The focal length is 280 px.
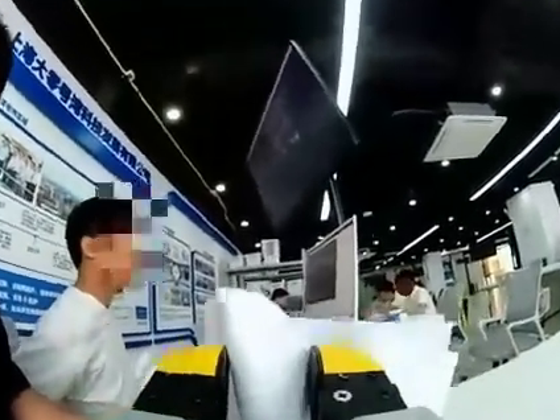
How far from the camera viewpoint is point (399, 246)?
6243 millimetres

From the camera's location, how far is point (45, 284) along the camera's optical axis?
42.80 inches

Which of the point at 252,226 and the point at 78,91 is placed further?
the point at 252,226

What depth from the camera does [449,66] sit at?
2102mm

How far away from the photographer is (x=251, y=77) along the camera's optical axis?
2307mm

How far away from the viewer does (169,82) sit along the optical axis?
2.197 m

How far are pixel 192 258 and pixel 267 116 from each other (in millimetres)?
2975

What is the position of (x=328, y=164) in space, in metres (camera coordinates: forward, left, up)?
(0.662, -0.117, 0.111)

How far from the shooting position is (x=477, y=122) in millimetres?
2347

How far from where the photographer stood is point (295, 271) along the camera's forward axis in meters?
5.031

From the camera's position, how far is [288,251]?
6.007 metres

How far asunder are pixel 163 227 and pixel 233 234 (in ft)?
8.844

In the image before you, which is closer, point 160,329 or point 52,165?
point 52,165

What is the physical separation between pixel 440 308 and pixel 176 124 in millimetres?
3308

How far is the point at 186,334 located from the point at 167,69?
2.803 metres

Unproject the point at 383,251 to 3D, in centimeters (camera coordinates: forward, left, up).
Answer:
(628.9, -248.9, -97.7)

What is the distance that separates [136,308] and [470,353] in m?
2.827

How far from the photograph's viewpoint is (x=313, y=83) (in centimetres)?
62.4

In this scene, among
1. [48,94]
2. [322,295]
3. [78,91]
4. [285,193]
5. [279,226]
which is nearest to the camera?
[322,295]

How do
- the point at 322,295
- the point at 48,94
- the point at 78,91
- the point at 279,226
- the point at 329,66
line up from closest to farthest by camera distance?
1. the point at 322,295
2. the point at 279,226
3. the point at 48,94
4. the point at 78,91
5. the point at 329,66

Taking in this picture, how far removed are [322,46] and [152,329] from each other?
2.912 metres

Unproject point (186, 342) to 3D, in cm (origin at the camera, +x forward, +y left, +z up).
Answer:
(280.6, 106.3, -152.3)

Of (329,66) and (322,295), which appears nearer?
(322,295)
